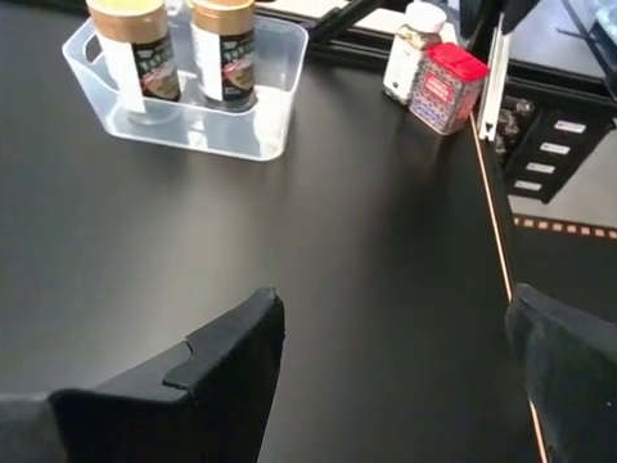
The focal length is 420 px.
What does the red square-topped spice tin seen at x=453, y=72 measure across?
7 cm.
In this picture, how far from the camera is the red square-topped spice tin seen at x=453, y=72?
47 cm.
